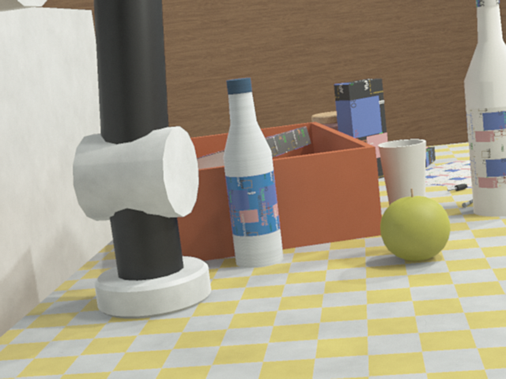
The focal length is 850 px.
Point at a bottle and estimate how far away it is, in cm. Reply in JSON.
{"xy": [251, 183], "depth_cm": 103.6}
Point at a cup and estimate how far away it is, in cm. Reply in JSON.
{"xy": [403, 168], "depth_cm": 116.3}
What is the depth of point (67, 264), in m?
1.636
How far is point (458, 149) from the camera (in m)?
1.785
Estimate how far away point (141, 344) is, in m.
0.827
